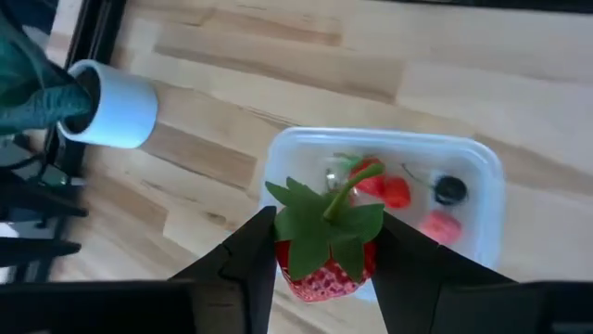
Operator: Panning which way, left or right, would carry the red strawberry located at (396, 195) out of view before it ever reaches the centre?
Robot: Left
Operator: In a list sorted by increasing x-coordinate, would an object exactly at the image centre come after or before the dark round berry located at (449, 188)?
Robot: Before
